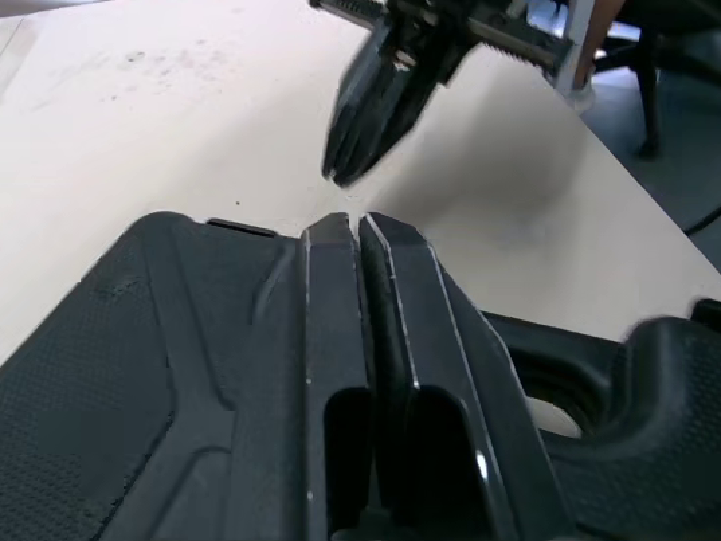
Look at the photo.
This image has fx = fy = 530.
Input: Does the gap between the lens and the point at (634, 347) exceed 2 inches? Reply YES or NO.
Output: YES
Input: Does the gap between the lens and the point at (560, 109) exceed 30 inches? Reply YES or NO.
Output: NO
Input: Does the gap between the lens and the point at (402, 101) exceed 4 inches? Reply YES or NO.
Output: YES
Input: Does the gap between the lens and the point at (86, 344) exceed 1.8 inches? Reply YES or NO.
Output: YES
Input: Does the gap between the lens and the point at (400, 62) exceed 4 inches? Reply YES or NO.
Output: YES
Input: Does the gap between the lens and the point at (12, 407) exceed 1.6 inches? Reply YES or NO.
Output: YES
